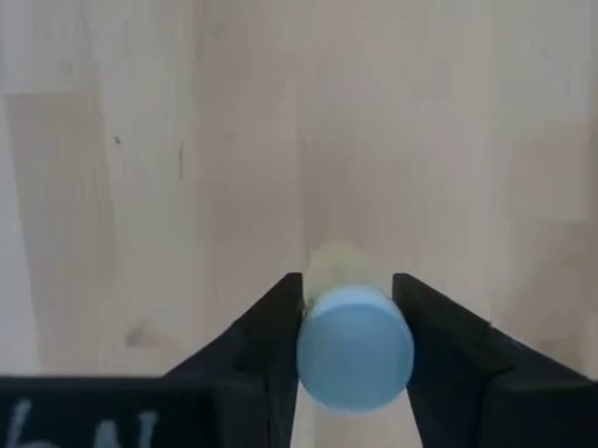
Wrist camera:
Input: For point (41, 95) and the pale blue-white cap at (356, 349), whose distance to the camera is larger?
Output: Point (41, 95).
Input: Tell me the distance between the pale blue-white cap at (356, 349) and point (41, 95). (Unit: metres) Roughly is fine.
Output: Roughly 0.19 m.
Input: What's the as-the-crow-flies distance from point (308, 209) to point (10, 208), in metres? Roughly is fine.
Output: Roughly 0.15 m.
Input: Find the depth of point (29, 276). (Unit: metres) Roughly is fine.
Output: Roughly 0.21 m.
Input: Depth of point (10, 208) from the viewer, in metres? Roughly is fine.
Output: Roughly 0.20 m.
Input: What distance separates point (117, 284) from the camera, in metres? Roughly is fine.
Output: Roughly 0.21 m.
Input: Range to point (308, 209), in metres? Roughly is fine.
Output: Roughly 0.20 m.
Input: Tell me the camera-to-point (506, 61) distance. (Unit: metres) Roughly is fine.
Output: Roughly 0.19 m.
